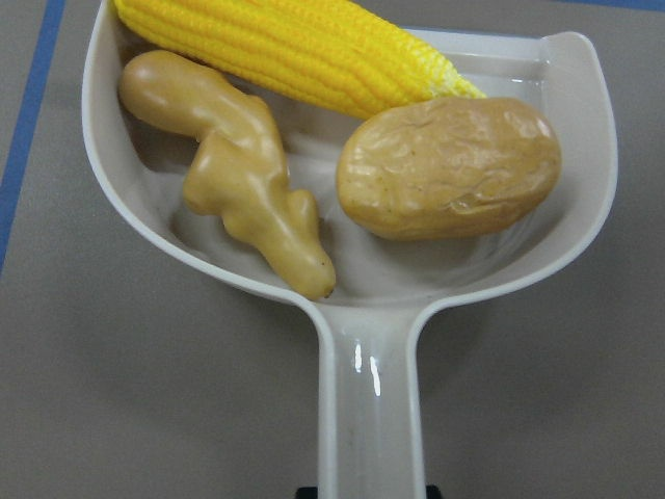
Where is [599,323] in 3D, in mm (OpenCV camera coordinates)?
(135, 36, 245)

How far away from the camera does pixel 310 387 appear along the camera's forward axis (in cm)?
22.8

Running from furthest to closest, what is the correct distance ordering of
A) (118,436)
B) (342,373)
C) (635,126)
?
(635,126)
(118,436)
(342,373)

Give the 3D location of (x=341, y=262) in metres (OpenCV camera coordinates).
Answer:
(0.004, 0.005, 0.222)

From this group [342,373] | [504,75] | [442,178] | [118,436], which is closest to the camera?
[342,373]

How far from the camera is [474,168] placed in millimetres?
184

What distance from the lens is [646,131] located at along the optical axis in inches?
10.70

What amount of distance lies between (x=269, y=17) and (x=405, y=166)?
0.087 metres

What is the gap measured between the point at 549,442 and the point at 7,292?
266mm

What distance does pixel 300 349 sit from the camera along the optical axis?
9.20 inches

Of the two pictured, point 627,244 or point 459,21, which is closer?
point 627,244

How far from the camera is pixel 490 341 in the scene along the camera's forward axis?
9.42 inches

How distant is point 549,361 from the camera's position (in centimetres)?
23.8

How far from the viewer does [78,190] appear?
247 millimetres

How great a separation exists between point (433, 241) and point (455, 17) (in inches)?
5.99

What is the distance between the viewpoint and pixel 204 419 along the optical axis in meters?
0.220

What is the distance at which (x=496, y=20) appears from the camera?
0.291 metres

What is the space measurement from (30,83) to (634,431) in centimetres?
35.7

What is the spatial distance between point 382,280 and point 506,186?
2.68 inches

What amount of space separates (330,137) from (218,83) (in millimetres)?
59

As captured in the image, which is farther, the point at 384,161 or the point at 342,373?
the point at 384,161

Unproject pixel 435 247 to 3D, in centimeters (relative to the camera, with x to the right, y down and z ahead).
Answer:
(4.8, -0.2, 22.5)

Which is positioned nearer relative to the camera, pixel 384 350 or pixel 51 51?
pixel 384 350
